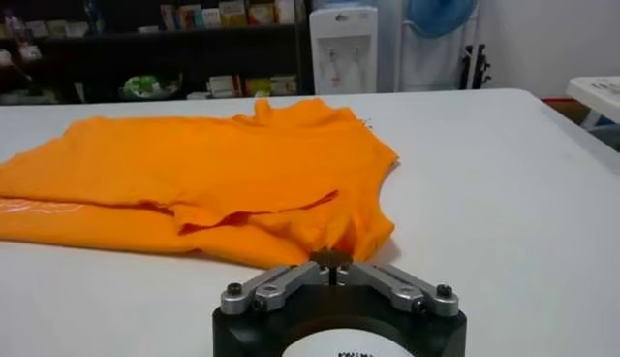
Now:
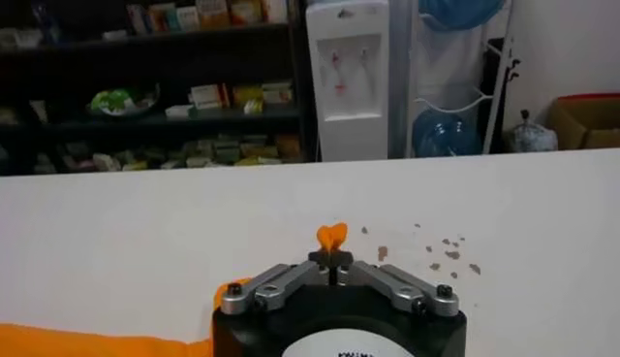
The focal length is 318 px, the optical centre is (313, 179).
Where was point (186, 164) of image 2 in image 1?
hidden
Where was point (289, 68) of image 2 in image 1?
[294, 64]
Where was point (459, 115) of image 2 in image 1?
hidden
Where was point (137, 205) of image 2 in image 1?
[187, 112]
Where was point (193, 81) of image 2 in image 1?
[212, 71]
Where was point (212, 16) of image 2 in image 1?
[232, 17]
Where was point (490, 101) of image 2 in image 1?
hidden
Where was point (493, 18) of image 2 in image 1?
[466, 27]
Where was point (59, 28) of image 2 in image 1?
[104, 22]
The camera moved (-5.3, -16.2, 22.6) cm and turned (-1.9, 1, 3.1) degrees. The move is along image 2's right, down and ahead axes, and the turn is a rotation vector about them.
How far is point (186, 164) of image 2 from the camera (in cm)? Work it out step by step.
Match in image 1: hidden, so can't triangulate
Depth ≈ 178.5 cm
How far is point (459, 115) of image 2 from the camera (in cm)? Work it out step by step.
Match in image 1: hidden, so can't triangulate
Depth ≈ 144.3 cm
